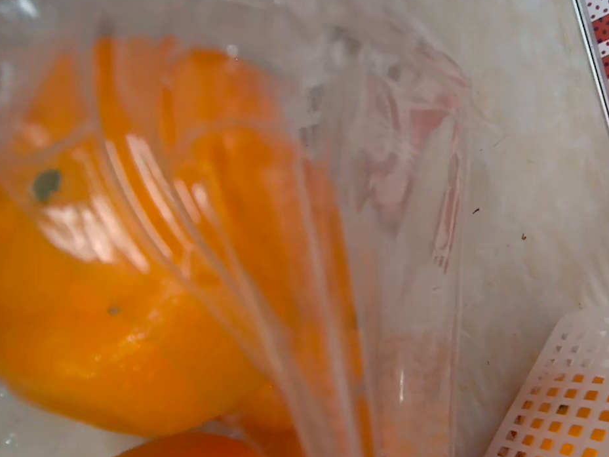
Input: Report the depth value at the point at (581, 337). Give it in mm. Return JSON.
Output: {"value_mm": 258}
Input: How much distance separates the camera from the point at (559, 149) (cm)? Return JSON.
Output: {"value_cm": 31.3}
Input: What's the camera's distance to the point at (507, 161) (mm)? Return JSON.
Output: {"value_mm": 287}
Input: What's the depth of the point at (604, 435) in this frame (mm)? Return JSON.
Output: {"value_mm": 195}
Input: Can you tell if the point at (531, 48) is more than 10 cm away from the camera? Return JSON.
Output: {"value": true}
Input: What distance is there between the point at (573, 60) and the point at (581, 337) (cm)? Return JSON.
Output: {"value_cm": 20.0}
